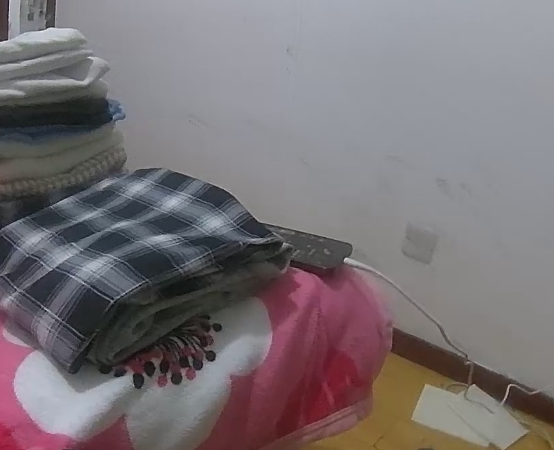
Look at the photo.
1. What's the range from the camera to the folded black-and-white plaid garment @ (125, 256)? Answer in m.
0.372 metres, roughly.
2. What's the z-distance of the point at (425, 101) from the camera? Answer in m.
Looks like 1.175 metres.
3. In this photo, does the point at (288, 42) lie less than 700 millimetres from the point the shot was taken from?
Nope.
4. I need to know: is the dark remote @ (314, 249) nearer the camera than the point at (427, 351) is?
Yep.
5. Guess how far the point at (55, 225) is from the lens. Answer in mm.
It's 450 millimetres away.
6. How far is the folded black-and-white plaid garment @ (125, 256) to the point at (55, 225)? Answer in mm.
126 millimetres
